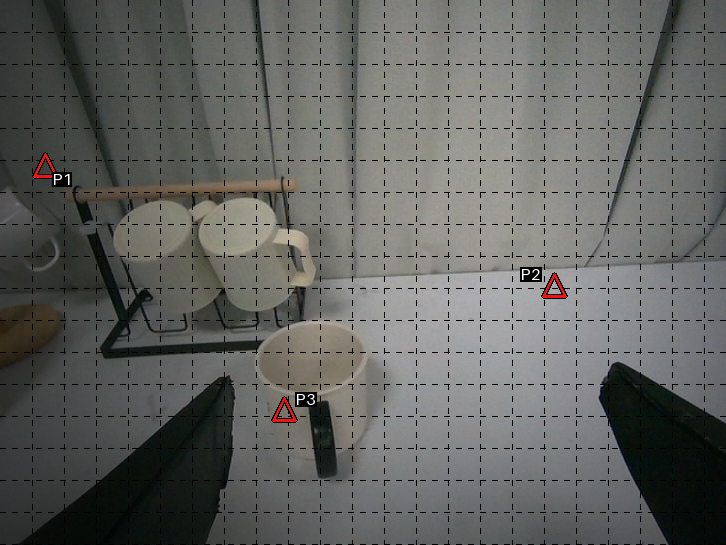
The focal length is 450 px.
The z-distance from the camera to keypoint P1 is 51.1 cm.
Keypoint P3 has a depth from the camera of 35.3 cm.
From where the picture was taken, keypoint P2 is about 62.0 cm away.
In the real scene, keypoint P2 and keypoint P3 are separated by 43.0 cm, point to point.
